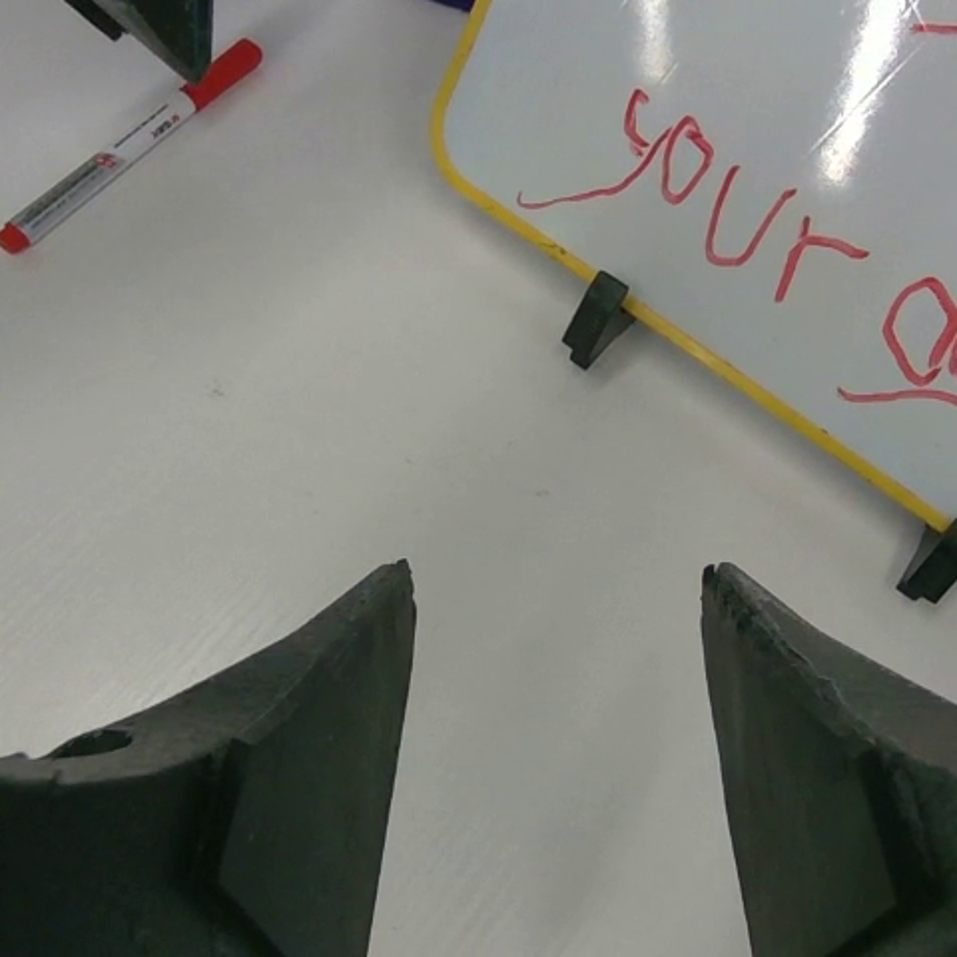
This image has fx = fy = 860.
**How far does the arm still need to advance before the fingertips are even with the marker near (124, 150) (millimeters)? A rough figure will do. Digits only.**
255

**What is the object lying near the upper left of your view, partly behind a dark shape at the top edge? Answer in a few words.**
A marker pen

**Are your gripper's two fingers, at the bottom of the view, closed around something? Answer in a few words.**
No, they're open and empty.

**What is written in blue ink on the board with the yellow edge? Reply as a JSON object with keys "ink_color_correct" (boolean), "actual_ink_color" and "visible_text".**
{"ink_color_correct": false, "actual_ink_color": "red", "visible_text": "handwritten letters that look like 'your', followed by part of another word cut off at the right edge"}

